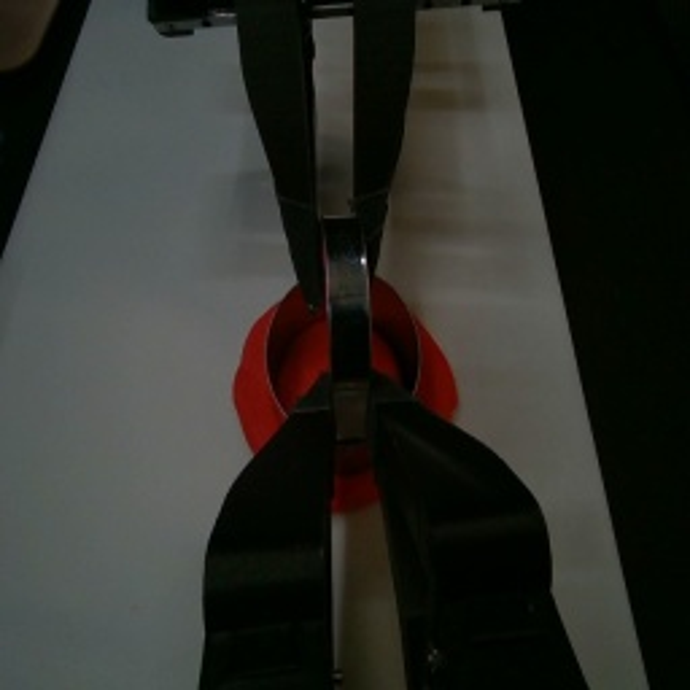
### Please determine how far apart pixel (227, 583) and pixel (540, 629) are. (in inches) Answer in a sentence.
Taking depth into account, pixel (227, 583) and pixel (540, 629) are 2 inches apart.

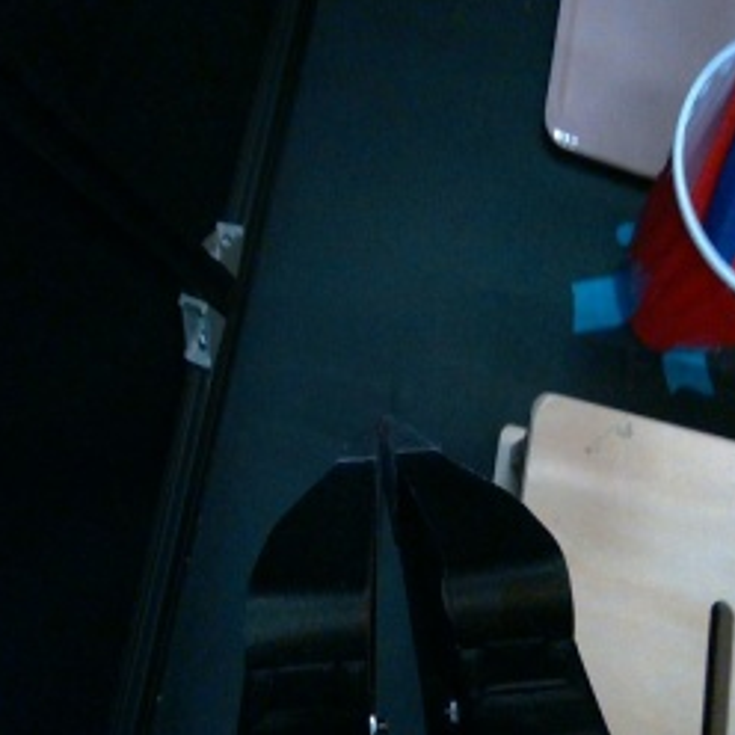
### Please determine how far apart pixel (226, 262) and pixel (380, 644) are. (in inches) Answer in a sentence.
Taking depth into account, pixel (226, 262) and pixel (380, 644) are 8 inches apart.

